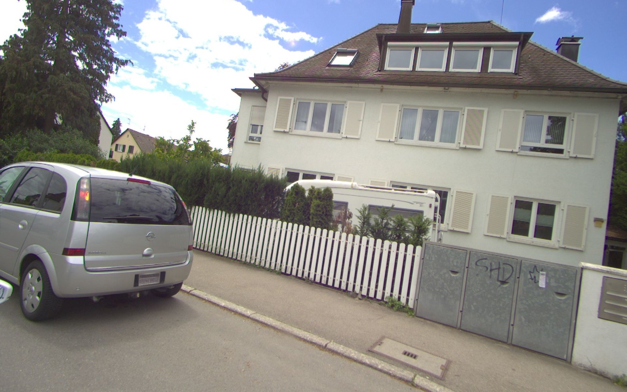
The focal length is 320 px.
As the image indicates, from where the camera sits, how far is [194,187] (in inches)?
326

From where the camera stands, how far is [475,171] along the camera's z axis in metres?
11.5

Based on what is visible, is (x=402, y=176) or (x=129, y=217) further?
(x=402, y=176)

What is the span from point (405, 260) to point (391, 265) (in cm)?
25

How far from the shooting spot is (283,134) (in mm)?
13707

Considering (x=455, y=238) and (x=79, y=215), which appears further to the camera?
(x=455, y=238)

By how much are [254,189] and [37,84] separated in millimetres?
16705

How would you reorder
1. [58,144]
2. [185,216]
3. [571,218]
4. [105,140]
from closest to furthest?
1. [185,216]
2. [571,218]
3. [58,144]
4. [105,140]

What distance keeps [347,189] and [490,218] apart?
5544mm

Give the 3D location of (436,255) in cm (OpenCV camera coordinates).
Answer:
(197, 79, 520)

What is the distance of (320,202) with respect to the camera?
667 centimetres

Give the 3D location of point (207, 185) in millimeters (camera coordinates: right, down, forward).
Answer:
(-2711, -480, 8135)

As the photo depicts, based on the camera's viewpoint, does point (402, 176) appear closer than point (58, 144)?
Yes

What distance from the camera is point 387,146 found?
12431mm

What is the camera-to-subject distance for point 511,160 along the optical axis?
11152 mm

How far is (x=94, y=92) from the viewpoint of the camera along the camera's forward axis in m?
19.3

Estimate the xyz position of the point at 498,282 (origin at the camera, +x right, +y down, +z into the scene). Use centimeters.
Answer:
(271, 109, 475)

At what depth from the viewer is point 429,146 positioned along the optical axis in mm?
11926

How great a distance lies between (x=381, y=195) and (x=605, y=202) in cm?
753

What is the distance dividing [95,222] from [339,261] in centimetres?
429

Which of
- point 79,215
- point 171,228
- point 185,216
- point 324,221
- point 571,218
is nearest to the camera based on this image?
point 79,215

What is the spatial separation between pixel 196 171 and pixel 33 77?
15.1 meters

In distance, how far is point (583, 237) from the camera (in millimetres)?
10358
